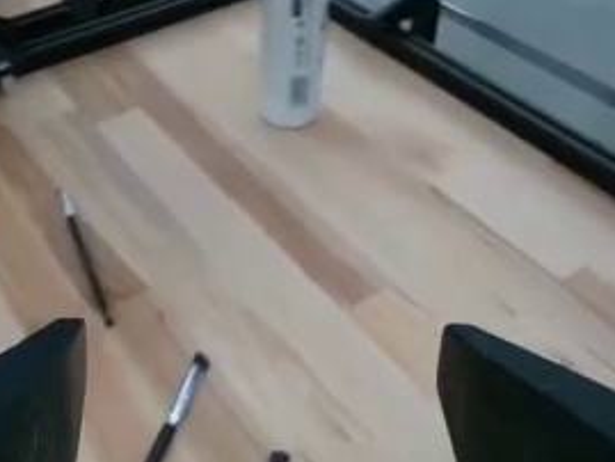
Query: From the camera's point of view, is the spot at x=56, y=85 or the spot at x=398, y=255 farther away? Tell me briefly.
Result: the spot at x=56, y=85
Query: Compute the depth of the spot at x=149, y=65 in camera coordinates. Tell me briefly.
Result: Depth: 667 mm.
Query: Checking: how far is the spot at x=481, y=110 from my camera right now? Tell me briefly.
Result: Around 638 mm.
